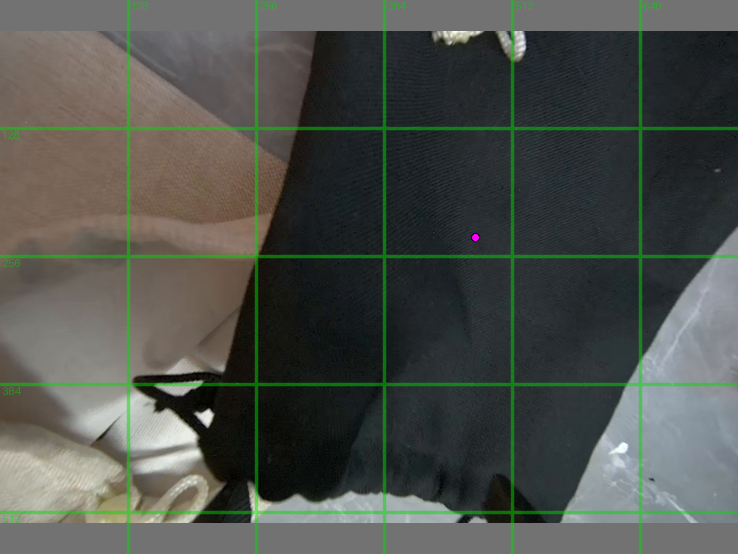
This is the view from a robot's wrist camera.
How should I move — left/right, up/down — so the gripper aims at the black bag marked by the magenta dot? 4.1 centimeters right and 4.6 centimeters up in the gripper's own frame.
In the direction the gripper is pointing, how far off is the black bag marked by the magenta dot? 7.1 centimeters in the pointing direction.
